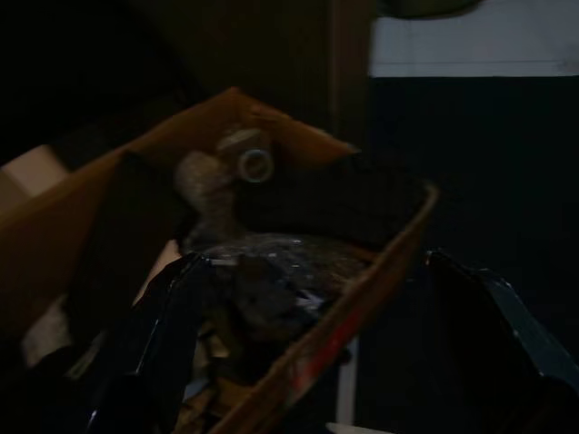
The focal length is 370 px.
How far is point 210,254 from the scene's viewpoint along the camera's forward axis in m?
0.338

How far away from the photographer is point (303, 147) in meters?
0.453

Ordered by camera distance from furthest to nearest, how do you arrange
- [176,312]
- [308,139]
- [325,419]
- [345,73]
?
[325,419], [345,73], [308,139], [176,312]

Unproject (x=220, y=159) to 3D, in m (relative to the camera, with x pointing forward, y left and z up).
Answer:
(0.449, 0.083, 0.069)

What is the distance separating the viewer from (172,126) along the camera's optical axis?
46.6cm

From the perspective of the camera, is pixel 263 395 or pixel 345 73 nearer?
pixel 263 395

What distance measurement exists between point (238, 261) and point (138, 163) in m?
0.183

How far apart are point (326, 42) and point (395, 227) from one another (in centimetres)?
31.9

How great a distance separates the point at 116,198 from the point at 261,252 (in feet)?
0.567

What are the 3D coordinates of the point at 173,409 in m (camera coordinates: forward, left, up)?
(0.080, 0.025, -0.041)

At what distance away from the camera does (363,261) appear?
1.259ft

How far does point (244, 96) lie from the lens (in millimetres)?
490

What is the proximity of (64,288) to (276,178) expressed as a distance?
0.982 ft

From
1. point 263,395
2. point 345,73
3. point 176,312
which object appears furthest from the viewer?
point 345,73

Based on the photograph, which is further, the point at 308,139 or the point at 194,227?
the point at 308,139

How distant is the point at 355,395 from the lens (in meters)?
0.765

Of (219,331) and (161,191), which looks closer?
(219,331)

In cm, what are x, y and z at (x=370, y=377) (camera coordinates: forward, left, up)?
(78.2, -17.0, -33.6)

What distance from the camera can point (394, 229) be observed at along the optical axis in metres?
0.340

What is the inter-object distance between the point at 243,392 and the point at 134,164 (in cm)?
26.3

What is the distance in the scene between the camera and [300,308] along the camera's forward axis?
29.0 centimetres

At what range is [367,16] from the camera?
0.489m

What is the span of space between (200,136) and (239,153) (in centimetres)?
7.4
